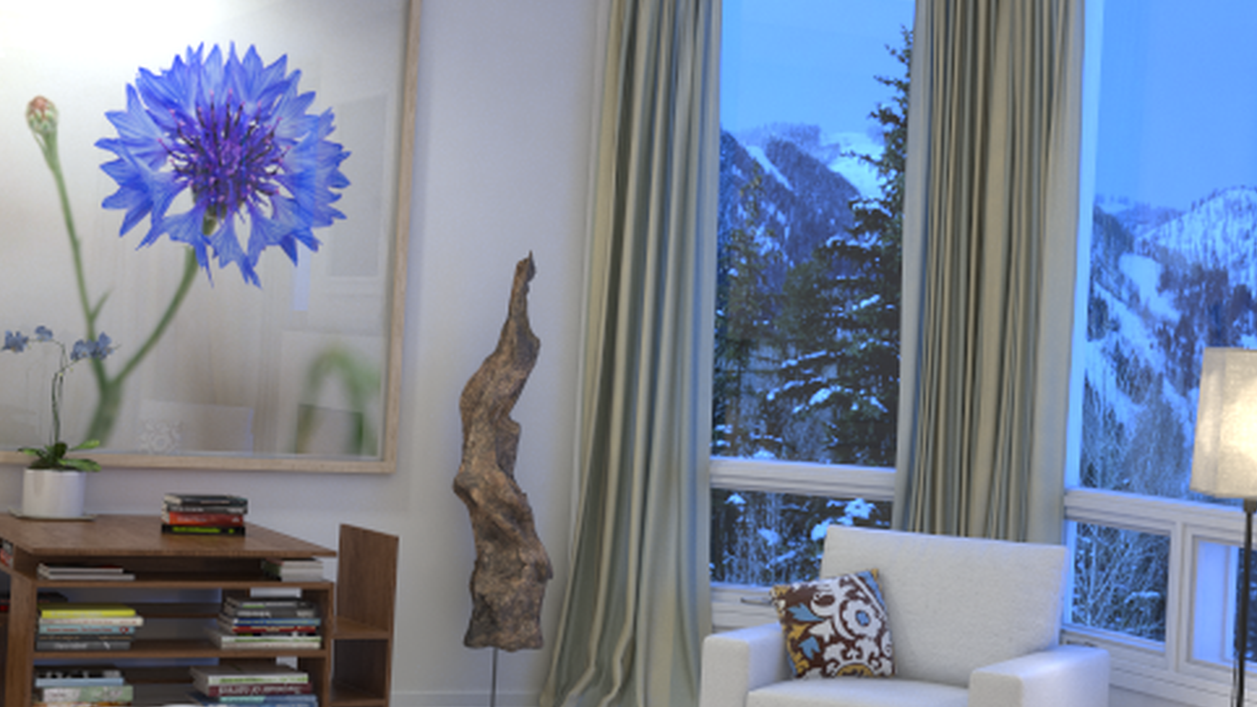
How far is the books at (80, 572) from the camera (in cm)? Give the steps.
Opposite edges: (38, 571), (133, 576)
Actual span ~ 22.4 cm
Span in pixels = sqrt((133 - 38)**2 + (576 - 571)**2) = 95 px
Focal length ~ 2310 px
Depth = focal length * actual span / span in pixels = 2310 * 22.4 / 95 = 544.7 cm
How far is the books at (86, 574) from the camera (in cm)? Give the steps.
Opposite edges: (39, 572), (134, 576)
Actual span ~ 22.4 cm
Span in pixels = sqrt((134 - 39)**2 + (576 - 572)**2) = 95 px
Depth = focal length * actual span / span in pixels = 2310 * 22.4 / 95 = 544.7 cm
